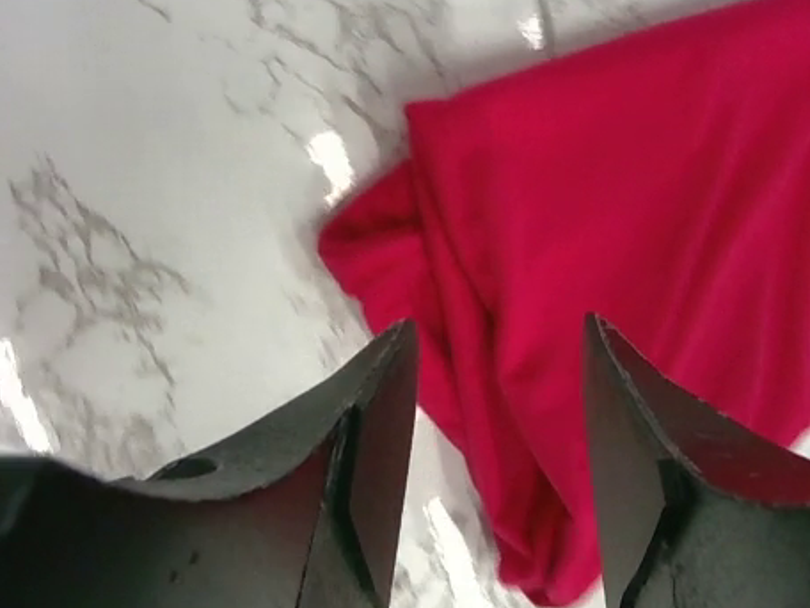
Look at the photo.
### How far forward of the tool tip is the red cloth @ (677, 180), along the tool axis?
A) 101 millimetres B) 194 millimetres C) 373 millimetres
A

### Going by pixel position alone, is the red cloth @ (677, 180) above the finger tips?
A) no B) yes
B

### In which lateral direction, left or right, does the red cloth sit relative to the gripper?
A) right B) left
A

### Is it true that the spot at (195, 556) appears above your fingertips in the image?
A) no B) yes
A

